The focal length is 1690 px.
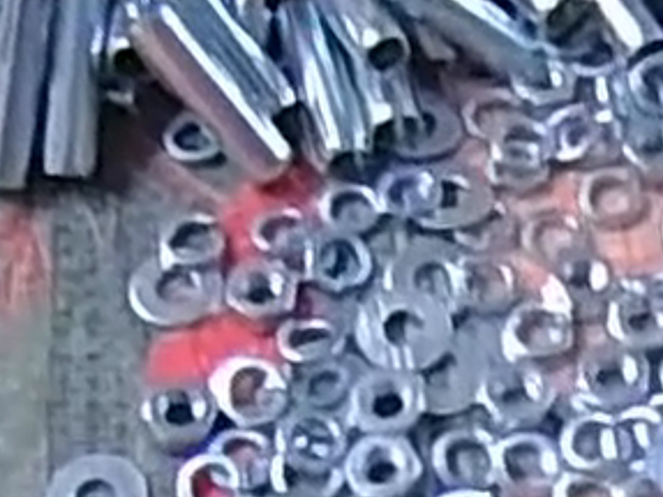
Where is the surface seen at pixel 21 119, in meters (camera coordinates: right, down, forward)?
(-0.064, -0.027, 0.347)

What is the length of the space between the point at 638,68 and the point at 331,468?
0.359ft

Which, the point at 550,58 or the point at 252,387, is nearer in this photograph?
the point at 252,387

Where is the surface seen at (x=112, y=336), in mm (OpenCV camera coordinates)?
(-43, 17, 335)

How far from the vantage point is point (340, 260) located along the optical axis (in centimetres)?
34.1

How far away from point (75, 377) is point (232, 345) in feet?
0.102

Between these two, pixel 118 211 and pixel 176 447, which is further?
pixel 118 211

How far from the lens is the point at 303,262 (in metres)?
0.341

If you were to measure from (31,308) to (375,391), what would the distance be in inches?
2.80

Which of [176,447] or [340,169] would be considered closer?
[176,447]

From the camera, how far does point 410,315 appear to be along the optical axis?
334 millimetres

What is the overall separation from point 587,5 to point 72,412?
0.141 metres

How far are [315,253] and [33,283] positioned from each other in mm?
57

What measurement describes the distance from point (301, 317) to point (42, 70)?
0.075m

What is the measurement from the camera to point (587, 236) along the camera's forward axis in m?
0.345

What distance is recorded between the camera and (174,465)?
31.9 centimetres

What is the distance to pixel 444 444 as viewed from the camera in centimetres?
32.0

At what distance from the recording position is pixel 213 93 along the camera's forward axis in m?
0.344

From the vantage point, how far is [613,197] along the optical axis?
1.142 ft

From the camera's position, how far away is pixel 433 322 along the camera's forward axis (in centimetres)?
33.2

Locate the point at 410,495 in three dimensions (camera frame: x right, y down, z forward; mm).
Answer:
(15, 46, 313)
